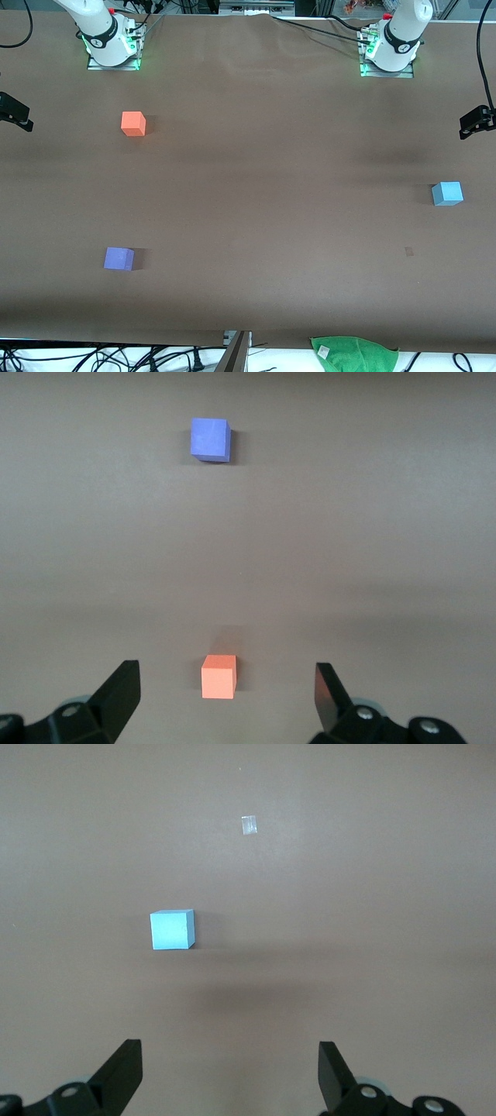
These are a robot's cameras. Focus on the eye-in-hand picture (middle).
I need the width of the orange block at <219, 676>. 69 millimetres
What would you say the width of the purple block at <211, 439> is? Somewhere near 68 millimetres.
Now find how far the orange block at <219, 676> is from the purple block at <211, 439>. 436 millimetres
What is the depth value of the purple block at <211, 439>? It's roughly 510 millimetres from the lens.
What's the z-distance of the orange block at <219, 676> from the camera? Roughly 575 millimetres from the viewpoint.
